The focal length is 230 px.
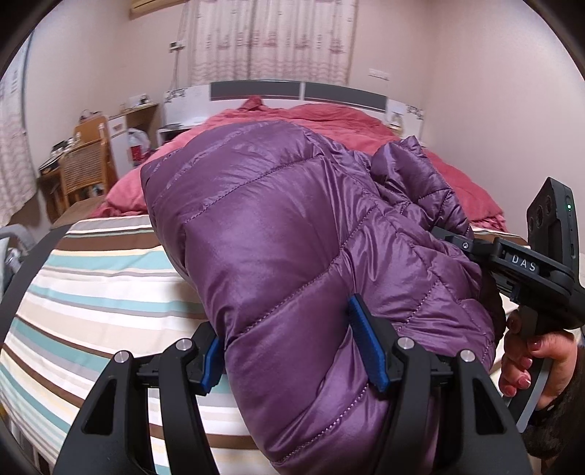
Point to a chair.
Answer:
(88,164)

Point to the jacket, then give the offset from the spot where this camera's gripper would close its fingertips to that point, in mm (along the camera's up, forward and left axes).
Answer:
(293, 238), offset (38, -19, -1)

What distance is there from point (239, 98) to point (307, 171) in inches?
89.77

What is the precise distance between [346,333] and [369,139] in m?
1.33

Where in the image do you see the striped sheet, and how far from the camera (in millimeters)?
(110,292), 323 millimeters

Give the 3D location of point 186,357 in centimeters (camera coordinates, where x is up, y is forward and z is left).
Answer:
(-4.1, 6.8, 3.8)

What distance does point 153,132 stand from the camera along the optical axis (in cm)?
195.8

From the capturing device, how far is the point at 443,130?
5.571 ft

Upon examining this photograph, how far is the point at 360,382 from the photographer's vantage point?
79mm

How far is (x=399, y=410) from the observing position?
0.04 meters

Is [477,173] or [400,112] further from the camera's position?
[400,112]

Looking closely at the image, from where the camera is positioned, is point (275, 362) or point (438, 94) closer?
point (275, 362)

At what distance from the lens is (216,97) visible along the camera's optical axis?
5.978 ft

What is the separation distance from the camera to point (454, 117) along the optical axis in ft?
4.87

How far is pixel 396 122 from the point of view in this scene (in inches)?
82.29

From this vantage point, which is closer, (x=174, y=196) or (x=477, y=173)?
(x=174, y=196)

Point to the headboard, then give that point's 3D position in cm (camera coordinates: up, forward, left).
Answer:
(293,90), at (153.8, 186.9, -2.2)

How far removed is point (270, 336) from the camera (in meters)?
0.08

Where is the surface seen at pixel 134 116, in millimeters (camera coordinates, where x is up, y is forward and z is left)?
(1298, 1601, 1589)

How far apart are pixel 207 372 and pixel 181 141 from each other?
1.03m

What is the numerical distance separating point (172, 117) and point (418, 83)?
2.82m
